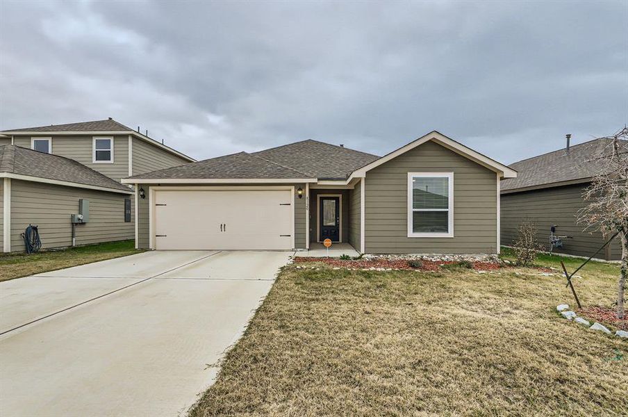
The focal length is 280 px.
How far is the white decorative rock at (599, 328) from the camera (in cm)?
317.6
